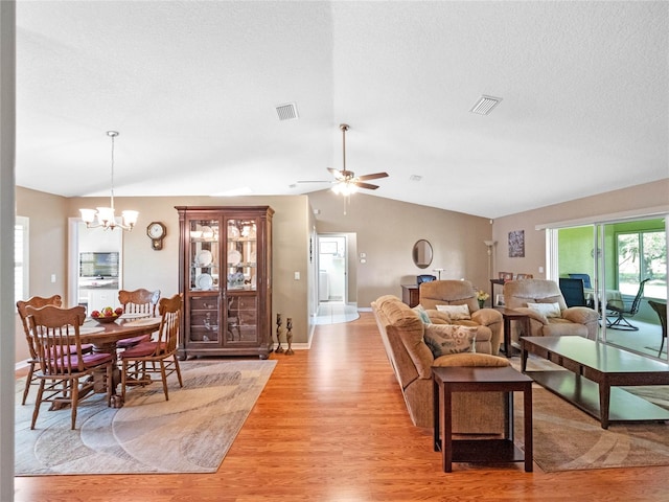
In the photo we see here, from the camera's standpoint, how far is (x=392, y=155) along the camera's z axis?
16.8 feet

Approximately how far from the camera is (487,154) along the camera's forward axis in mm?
4480

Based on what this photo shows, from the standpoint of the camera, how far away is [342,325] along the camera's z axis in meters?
6.83

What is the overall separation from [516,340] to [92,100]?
557cm

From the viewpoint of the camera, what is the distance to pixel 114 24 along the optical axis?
203cm

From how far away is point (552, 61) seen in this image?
96.6 inches

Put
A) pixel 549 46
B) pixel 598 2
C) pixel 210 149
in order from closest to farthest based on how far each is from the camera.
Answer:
pixel 598 2
pixel 549 46
pixel 210 149

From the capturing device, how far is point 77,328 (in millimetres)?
2766

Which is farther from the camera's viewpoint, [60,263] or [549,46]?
[60,263]

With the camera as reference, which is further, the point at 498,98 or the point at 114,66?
the point at 498,98

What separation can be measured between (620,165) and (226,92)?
4.54 metres

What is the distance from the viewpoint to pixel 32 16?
74.2 inches

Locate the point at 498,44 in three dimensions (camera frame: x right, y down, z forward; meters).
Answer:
(1.14, -1.44, 2.35)

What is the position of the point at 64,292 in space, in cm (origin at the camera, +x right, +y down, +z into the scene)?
(-406, 62, 507)

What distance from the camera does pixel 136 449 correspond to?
8.07 ft

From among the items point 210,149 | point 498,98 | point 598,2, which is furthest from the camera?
point 210,149

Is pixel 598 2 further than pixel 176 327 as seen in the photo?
No

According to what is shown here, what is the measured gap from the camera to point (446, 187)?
6.55 meters

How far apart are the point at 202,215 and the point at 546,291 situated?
201 inches

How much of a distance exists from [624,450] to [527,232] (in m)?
5.37

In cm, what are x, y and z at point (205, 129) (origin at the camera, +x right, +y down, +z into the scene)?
(-134, -127, 351)

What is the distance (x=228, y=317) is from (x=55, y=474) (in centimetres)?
260

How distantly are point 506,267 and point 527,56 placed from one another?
638cm
